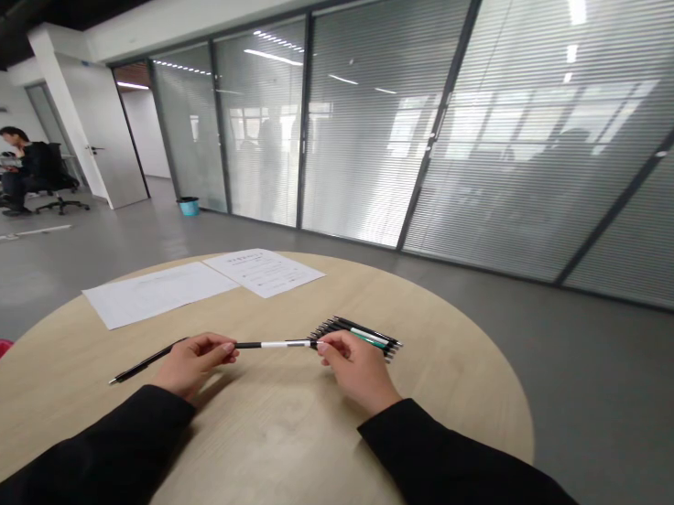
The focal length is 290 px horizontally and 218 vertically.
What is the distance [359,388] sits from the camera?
0.35 meters

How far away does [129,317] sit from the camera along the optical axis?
501 millimetres

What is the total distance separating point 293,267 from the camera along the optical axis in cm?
80.6

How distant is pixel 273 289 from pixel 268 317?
0.12m

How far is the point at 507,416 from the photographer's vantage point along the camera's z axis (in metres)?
0.42

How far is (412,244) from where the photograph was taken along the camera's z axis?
112.09 inches

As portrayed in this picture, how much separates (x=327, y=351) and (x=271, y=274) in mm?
408

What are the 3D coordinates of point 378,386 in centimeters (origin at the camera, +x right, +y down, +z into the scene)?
(4.9, 21.4, 35.2)

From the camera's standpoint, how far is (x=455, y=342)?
22.20 inches

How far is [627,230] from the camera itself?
7.174 ft

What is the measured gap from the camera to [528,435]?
39.9cm

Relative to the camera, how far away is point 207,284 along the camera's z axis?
662 millimetres

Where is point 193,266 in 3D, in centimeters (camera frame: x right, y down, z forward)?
(-40.0, 5.1, 75.9)

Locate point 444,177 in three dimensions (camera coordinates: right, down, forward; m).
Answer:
(1.447, -1.374, 4.604)
